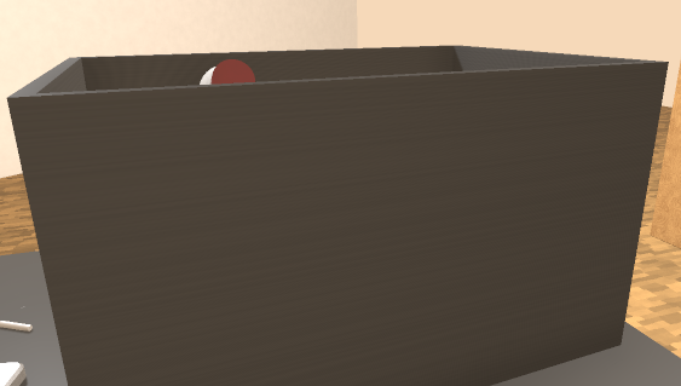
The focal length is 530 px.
<question>What's the straight distance from point (342, 370) over to point (351, 133) in m?</question>
<answer>0.146</answer>
<question>What is the depth value of point (342, 370) in m?</question>
<answer>0.322</answer>
<question>Point (610, 350) vs point (351, 133), which is nearer the lens?</question>
<answer>point (351, 133)</answer>
<question>Point (48, 263): less than 0.1 meters from camera? Answer yes or no.</question>
<answer>no</answer>
<question>Checking: how far is point (136, 366) from my camera right now in m?</question>
<answer>0.274</answer>
<question>What depth would a depth sensor at the camera report for point (286, 370) in m?</question>
<answer>0.308</answer>
